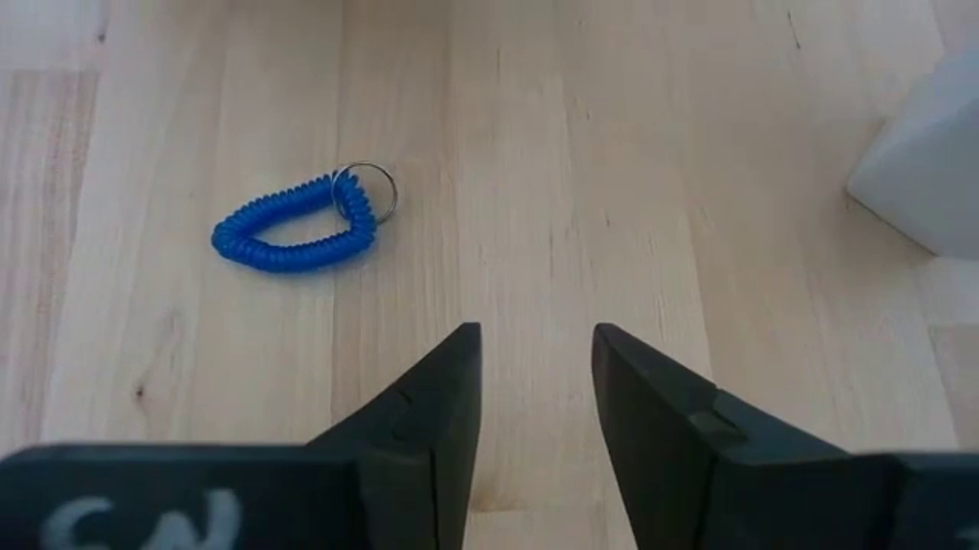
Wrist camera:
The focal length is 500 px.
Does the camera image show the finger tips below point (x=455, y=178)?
yes
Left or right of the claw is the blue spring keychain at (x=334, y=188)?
left
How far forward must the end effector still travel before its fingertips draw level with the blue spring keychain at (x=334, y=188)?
8.9 cm
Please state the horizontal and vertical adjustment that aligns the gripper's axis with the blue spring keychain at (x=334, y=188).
left by 6.8 cm and up by 2.1 cm
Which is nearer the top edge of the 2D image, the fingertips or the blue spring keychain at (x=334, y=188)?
the blue spring keychain at (x=334, y=188)
